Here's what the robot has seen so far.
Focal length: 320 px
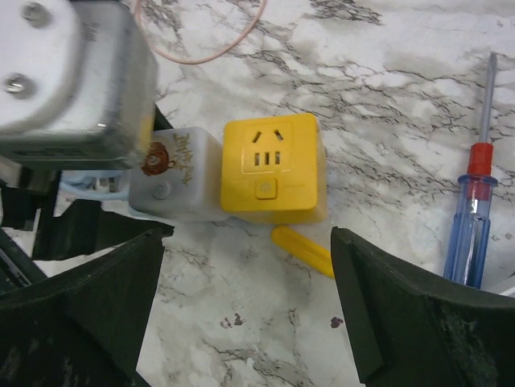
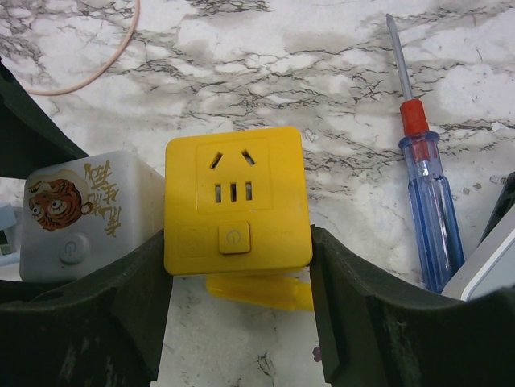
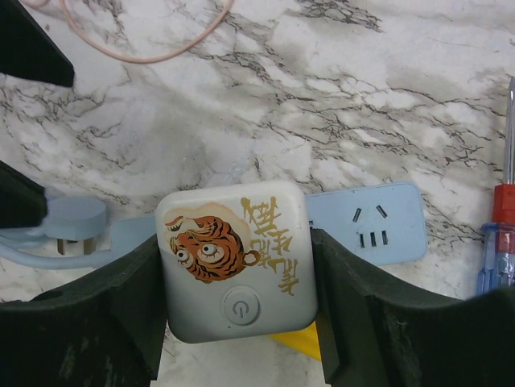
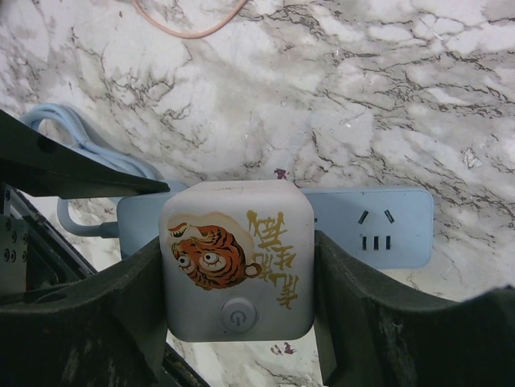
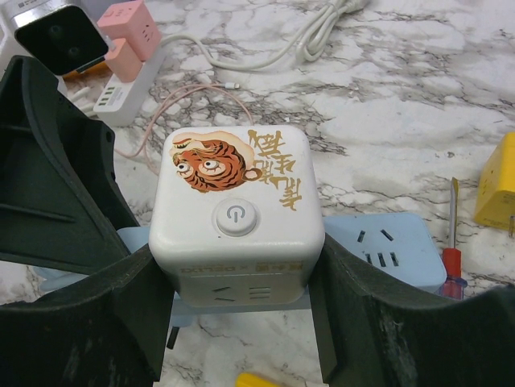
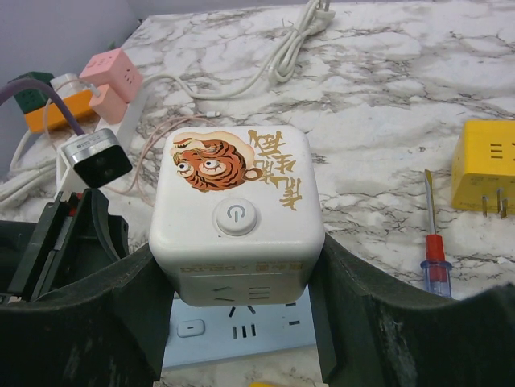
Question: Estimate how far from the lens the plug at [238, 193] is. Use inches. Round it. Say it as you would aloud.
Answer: four inches

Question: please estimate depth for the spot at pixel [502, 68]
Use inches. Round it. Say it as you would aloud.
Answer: fifteen inches

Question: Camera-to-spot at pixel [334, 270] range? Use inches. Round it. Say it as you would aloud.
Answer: four inches

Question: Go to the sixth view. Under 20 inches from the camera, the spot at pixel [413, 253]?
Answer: yes

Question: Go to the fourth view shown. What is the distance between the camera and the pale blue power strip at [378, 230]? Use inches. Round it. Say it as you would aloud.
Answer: six inches

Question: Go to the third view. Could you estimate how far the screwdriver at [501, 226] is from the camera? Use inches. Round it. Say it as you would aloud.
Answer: seven inches

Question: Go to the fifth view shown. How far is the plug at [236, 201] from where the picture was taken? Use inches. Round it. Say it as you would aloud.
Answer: four inches

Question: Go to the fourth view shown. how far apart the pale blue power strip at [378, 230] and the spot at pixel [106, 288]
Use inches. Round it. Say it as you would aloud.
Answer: five inches

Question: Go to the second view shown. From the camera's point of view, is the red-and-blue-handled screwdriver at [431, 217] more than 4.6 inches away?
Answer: yes

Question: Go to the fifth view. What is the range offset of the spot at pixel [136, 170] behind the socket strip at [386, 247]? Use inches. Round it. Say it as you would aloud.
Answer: ten inches

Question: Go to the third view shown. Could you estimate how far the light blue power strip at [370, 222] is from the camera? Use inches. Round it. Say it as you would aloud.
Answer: seven inches

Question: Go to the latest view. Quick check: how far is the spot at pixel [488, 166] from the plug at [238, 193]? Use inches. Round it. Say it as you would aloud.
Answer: ten inches

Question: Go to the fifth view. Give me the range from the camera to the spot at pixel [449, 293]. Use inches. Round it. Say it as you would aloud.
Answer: ten inches

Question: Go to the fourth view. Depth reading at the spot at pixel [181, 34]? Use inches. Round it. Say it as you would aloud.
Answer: ten inches

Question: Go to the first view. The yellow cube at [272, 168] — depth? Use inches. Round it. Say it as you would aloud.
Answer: seven inches

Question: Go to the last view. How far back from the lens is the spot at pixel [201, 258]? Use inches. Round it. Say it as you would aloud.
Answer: four inches

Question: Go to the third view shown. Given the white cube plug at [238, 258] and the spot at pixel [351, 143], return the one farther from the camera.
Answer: the spot at pixel [351, 143]

